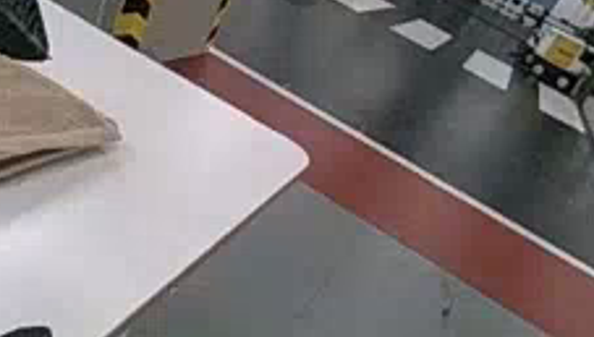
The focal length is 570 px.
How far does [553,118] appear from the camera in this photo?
6042 mm

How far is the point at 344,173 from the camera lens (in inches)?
107.95

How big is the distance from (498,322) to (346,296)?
67.6 cm

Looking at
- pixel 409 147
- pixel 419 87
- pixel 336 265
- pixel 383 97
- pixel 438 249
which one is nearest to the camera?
pixel 336 265

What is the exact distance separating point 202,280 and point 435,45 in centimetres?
597.9

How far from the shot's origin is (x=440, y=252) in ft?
8.083

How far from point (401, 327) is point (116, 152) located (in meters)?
1.559

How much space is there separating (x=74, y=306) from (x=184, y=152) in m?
0.237

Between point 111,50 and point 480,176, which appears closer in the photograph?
point 111,50

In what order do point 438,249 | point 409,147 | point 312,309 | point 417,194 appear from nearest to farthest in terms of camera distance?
point 312,309 → point 438,249 → point 417,194 → point 409,147

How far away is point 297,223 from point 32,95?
5.639 ft

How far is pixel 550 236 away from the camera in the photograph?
3.195 meters

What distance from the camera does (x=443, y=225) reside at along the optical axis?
2704mm

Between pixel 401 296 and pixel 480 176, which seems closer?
pixel 401 296

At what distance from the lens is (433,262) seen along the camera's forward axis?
235.5 cm

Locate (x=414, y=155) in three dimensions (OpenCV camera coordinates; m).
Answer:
(0.688, -0.075, 3.387)

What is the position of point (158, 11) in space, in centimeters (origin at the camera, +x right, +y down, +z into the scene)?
(-65.3, -73.5, 266.2)

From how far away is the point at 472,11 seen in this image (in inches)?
369.55

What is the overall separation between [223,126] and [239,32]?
11.662 ft

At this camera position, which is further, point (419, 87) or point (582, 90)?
point (582, 90)

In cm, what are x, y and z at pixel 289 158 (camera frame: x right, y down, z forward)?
(-1.0, -1.1, 63.7)

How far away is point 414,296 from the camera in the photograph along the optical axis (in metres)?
2.073

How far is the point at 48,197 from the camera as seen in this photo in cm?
41.3
